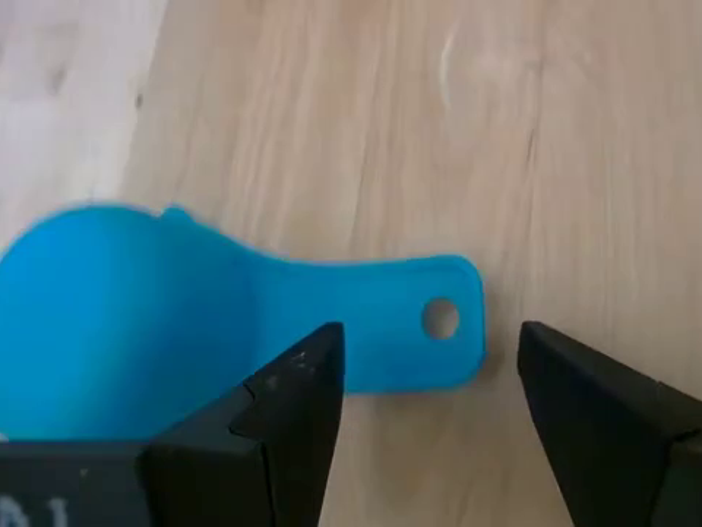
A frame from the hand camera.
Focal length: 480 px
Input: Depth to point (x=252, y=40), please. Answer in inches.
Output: 6.7 inches
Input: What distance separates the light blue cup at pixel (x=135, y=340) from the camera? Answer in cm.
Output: 11.3 centimeters
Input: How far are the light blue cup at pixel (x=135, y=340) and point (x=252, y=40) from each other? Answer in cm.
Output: 11.3 centimeters
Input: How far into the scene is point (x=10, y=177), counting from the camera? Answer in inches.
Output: 8.0 inches
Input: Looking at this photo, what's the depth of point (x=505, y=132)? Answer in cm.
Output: 12.5 centimeters
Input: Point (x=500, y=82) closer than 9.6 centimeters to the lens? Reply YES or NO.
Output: NO
